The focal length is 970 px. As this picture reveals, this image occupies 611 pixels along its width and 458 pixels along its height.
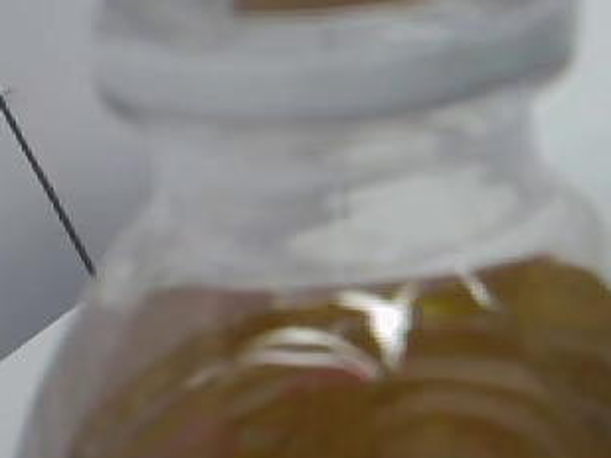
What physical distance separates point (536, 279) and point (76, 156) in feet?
1.08

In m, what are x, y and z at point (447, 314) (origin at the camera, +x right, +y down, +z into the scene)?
(0.054, 0.033, 0.365)

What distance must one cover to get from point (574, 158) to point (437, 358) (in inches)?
5.99

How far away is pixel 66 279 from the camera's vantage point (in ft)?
1.97

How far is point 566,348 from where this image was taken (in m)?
0.33

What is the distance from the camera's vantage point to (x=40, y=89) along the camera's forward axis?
0.58 metres

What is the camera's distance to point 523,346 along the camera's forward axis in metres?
0.34

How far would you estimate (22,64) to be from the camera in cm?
57.1

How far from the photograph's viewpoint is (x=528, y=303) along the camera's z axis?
35.7cm

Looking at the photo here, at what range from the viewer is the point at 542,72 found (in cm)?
54.3

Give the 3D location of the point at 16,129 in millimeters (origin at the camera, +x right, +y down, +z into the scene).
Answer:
(-166, -57, 579)

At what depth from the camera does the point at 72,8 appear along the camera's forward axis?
58.6 cm

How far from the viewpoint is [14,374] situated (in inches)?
17.82

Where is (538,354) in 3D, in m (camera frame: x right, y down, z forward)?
(0.080, 0.043, 0.330)
